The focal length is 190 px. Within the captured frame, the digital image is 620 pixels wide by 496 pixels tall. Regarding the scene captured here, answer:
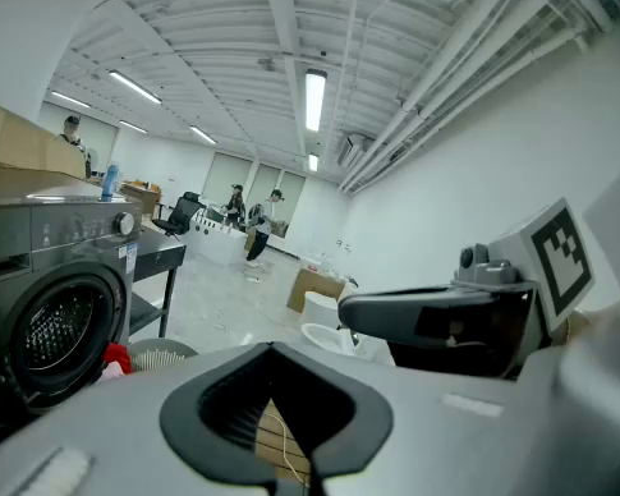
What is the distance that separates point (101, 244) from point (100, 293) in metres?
0.181

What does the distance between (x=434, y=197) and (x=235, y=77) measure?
286.2 cm

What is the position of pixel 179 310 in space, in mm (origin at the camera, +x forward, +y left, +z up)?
(1611, 1292, -639)

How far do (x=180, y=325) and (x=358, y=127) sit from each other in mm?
3439

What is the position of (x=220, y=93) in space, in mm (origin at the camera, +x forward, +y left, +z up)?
(2496, 1373, 2617)

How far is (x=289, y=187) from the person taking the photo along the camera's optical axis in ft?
15.574

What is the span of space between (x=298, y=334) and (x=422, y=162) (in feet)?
8.284

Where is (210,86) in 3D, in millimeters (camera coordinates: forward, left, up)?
(2276, 1457, 2624)

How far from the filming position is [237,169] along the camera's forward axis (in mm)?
4404

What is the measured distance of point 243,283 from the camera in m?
2.897

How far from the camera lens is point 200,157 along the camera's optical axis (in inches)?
160.82

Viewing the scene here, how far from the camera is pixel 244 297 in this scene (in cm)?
249.5

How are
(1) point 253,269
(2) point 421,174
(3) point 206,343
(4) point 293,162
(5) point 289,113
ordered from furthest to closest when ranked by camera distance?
(4) point 293,162 > (1) point 253,269 > (5) point 289,113 > (2) point 421,174 > (3) point 206,343

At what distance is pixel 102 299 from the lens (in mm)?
380

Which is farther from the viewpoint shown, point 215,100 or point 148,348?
point 215,100

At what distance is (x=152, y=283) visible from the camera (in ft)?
5.902

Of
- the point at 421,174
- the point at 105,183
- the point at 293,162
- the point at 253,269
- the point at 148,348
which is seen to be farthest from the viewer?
the point at 293,162

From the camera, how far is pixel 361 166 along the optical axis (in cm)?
340.4

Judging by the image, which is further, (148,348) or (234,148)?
(234,148)

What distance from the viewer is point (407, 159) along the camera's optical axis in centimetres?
261.9

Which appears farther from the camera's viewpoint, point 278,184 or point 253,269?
point 278,184

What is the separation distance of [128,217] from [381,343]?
5.719 feet

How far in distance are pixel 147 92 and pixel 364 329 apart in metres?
4.192
